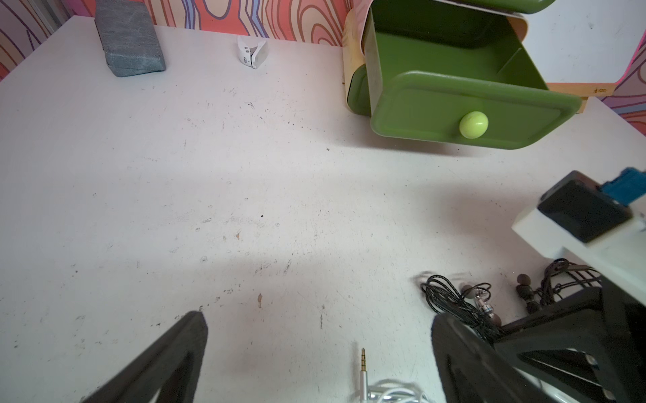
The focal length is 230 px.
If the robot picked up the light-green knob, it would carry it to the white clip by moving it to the left in the frame.
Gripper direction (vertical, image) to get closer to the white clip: up.
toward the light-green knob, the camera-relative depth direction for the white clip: closer
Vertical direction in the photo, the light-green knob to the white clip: up.
